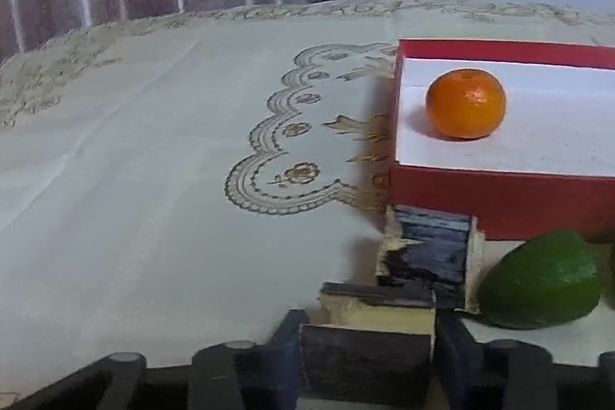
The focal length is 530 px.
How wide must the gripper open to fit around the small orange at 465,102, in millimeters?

44 millimeters.

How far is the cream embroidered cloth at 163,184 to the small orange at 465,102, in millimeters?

165 millimeters.

